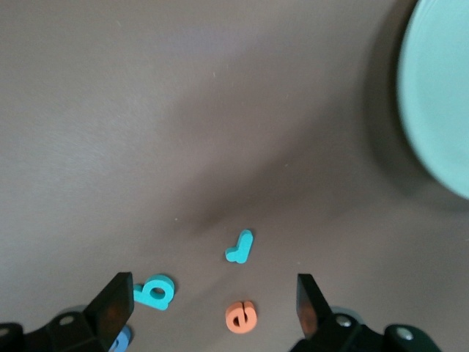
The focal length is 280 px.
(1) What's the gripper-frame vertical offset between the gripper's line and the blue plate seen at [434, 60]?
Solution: Measured in the wrist cam image, the blue plate seen at [434, 60]'s vertical distance from the end effector's aim line is 13.8 centimeters up.
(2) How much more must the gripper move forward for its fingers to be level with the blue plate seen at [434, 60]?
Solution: In the gripper's forward direction, the gap from the tips to the blue plate seen at [434, 60] measures 5.3 centimeters.
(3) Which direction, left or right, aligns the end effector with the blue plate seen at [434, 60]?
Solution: The blue plate seen at [434, 60] lies to the gripper's right.
